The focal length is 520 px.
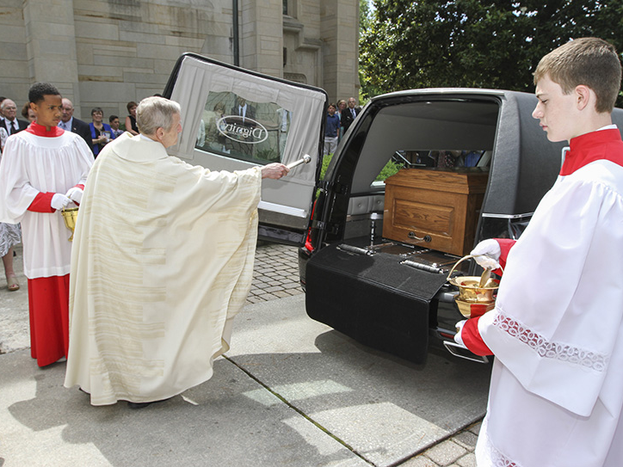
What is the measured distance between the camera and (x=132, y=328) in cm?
308

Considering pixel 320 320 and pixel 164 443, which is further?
pixel 320 320

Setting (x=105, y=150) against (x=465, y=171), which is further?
(x=465, y=171)

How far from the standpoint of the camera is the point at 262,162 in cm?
427

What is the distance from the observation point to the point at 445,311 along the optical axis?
3.07 m

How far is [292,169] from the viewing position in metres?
4.33

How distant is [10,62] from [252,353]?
10440mm

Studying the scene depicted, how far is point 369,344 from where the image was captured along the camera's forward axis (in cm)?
343

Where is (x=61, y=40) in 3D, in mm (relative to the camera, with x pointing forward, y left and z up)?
(11066, 5367, 4139)

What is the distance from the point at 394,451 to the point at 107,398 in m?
1.71

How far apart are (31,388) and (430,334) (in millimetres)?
2674

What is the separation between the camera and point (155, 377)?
311cm

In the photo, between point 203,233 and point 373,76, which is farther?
point 373,76

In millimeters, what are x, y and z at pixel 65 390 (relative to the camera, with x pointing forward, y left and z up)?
(3456, 1647, -1056)

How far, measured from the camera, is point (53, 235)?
12.3ft

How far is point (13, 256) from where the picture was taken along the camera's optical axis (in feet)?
20.7

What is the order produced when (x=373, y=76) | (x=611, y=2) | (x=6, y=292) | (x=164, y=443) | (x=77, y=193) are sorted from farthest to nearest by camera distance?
(x=373, y=76)
(x=611, y=2)
(x=6, y=292)
(x=77, y=193)
(x=164, y=443)

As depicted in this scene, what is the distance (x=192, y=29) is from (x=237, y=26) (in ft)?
4.16

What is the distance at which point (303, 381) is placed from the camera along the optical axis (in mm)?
3586

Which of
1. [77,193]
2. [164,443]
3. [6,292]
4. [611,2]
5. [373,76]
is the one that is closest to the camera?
[164,443]

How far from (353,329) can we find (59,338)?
2197mm

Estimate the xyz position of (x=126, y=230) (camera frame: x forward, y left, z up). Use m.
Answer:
(3.02, 1.08, 0.02)

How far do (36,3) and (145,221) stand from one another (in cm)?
1025
